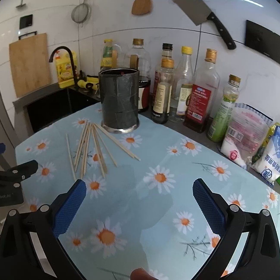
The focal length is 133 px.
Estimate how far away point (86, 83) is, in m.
0.634
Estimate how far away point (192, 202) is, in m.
0.221
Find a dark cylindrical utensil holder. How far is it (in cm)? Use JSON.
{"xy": [119, 99], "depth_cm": 30.8}
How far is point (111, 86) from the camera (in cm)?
28.7
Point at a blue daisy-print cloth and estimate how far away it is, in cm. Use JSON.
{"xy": [159, 211], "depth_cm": 21.0}
